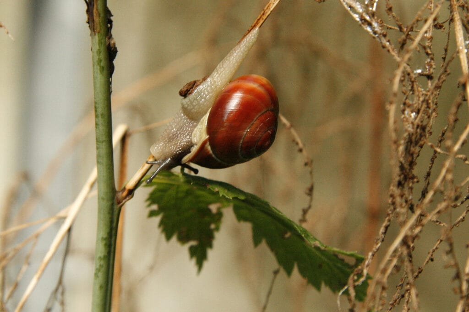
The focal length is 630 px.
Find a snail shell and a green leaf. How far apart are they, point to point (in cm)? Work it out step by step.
Snail shell: at (237, 124), depth ≈ 12.5 cm
Green leaf: at (267, 222), depth ≈ 13.5 cm
Difference in the image plane ≈ 2.2 cm
Depth difference = 13.5 - 12.5 = 1.0 cm
Straight-line distance = √(difference in the image plane² + depth difference²) = √(2.2² + 1.0²) = 2.4 cm
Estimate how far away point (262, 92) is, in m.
0.124
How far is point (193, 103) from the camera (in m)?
0.139
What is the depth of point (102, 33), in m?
0.107
